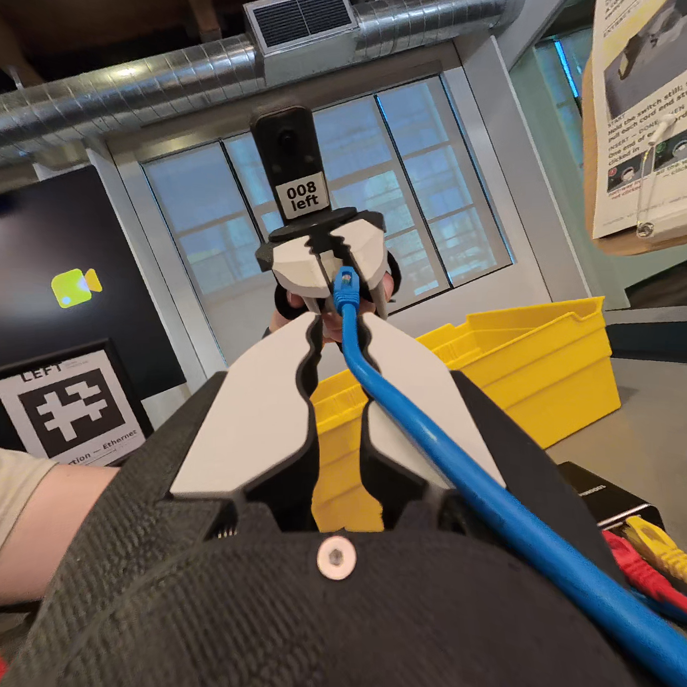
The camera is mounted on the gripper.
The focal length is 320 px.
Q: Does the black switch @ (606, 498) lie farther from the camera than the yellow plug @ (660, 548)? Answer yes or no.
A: yes
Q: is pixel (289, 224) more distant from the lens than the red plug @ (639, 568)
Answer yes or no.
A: yes
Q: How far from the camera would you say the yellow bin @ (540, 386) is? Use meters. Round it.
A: 0.27 m
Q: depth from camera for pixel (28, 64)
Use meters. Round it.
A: 2.03 m
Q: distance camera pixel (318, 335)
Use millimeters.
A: 123 mm
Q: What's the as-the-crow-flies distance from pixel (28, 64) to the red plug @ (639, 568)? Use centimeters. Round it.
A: 347 cm
